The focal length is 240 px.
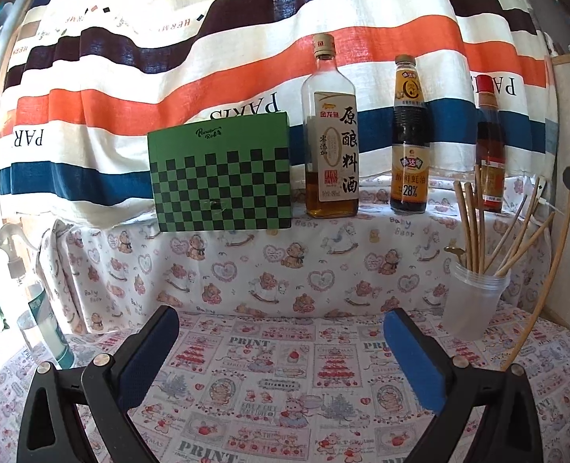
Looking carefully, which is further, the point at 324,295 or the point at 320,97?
the point at 324,295

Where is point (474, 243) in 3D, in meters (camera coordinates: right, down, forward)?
(0.205, 0.012, 0.204)

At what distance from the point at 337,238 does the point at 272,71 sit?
27.5cm

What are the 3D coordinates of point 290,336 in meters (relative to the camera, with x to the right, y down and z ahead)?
(0.008, 0.139, 0.300)

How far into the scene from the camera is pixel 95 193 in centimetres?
31.3

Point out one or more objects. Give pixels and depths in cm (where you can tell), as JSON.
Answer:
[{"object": "cup", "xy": [474, 310], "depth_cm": 22.7}, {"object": "spray bottle", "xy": [39, 318]}, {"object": "held chopstick", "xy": [556, 260]}, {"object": "green checkered box", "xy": [221, 179], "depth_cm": 26.3}]

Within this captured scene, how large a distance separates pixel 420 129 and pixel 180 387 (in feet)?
1.466

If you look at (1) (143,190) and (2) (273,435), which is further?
(1) (143,190)

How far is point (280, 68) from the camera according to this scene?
0.315 m

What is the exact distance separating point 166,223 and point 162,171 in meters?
0.067

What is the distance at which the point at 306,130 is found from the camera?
291mm

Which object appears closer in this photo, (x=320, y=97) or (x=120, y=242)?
(x=320, y=97)

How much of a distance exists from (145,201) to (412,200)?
41.9 cm

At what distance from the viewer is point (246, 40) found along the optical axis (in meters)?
0.282

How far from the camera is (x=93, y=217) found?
307 mm

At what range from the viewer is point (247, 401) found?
0.651ft

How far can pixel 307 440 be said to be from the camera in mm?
152

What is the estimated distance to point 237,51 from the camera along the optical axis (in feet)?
0.935
